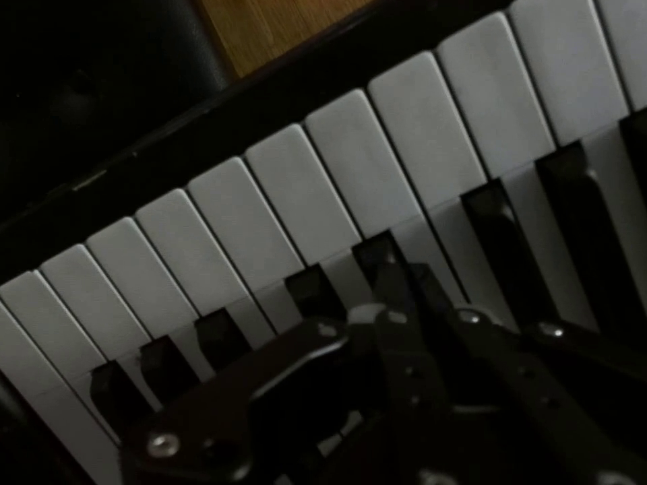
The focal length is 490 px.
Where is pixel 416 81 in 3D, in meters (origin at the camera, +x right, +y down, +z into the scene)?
(0.030, -0.051, 0.158)

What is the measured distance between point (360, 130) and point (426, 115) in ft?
0.071

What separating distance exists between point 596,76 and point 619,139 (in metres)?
0.022

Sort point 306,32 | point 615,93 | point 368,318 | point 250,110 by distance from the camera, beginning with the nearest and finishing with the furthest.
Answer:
point 368,318
point 615,93
point 250,110
point 306,32

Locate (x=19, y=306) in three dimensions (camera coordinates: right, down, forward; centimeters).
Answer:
(-12.3, 2.6, 19.6)

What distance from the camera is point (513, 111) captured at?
0.524 feet

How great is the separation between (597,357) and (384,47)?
0.377ft

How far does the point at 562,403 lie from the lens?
90 mm

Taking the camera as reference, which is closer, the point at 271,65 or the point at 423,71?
the point at 423,71

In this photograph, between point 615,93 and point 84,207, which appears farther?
point 84,207

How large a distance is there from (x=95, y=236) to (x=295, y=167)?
3.20 inches

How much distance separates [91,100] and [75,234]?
300 mm

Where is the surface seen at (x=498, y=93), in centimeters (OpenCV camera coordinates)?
(5.5, -4.7, 15.8)

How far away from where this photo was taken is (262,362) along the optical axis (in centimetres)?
10.7

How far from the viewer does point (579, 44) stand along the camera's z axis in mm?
152

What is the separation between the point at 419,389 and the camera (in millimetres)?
93

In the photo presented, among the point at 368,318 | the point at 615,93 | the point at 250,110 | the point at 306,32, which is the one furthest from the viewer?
the point at 306,32

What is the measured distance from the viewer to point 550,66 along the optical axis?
155 mm

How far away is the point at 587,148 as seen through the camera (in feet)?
0.532

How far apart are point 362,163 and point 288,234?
0.120ft

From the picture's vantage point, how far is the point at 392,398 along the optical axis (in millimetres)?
90

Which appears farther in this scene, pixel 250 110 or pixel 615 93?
pixel 250 110

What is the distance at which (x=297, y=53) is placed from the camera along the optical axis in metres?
0.175
